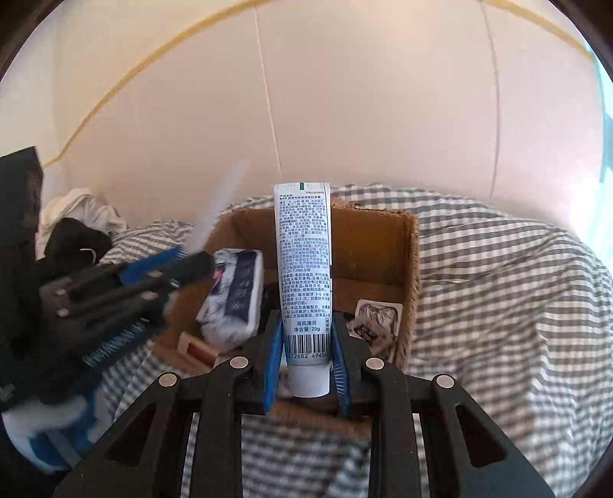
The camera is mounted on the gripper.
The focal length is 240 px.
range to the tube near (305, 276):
11 cm.
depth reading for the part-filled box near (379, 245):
29 cm.
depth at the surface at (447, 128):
28 cm.
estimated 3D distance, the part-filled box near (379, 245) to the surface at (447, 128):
23 cm.
